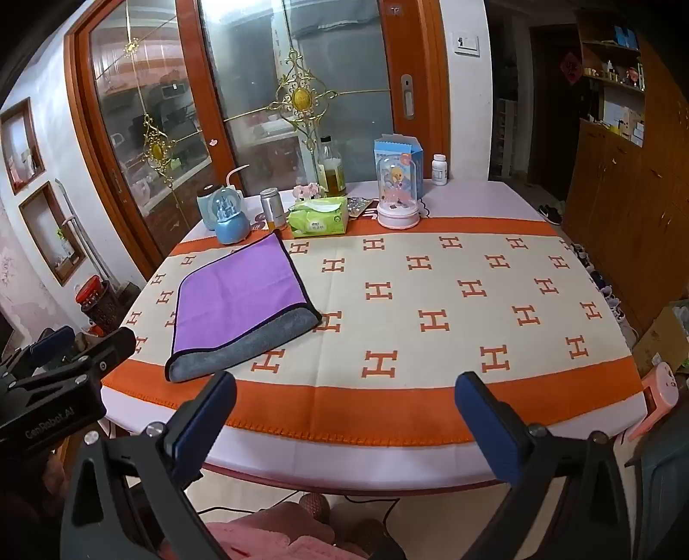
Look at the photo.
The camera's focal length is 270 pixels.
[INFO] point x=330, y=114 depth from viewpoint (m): 0.74
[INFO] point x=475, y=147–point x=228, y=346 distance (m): 0.95
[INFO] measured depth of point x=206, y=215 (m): 0.73
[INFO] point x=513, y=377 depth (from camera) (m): 0.31
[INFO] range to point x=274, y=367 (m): 0.38
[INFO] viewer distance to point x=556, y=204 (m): 2.14
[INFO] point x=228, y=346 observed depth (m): 0.41
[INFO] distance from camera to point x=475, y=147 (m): 0.74
